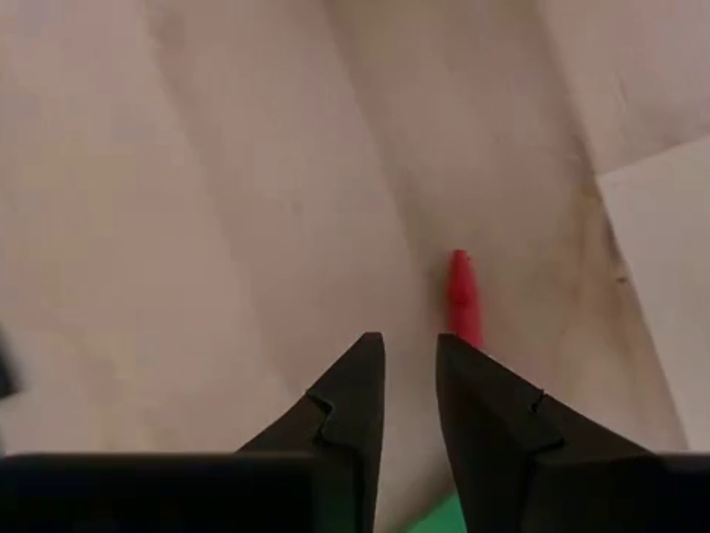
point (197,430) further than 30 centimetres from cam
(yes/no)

No

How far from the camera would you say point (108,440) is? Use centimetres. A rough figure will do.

Roughly 14 centimetres.

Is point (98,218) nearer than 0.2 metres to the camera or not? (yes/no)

Yes

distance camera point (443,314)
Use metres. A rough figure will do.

Its depth is about 0.12 metres.

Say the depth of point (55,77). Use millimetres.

The depth is 132 millimetres.

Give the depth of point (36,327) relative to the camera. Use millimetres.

It's roughly 141 millimetres from the lens.

